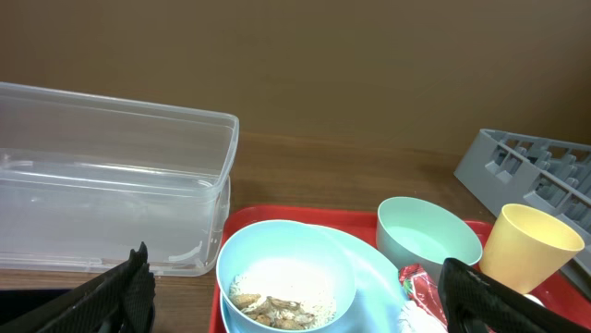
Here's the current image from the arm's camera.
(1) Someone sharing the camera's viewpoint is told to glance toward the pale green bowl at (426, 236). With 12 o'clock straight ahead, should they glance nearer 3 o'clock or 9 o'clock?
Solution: 3 o'clock
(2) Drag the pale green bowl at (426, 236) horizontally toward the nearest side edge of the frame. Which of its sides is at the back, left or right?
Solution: left
